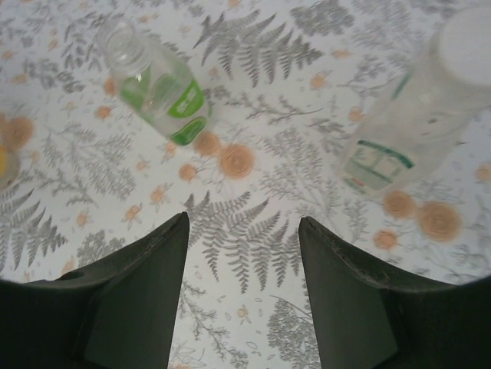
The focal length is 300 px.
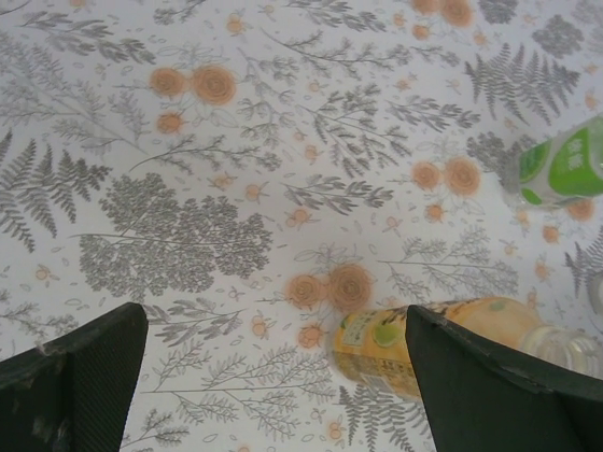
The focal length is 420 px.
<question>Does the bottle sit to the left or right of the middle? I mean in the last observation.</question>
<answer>right</answer>
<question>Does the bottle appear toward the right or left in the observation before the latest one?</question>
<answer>left</answer>
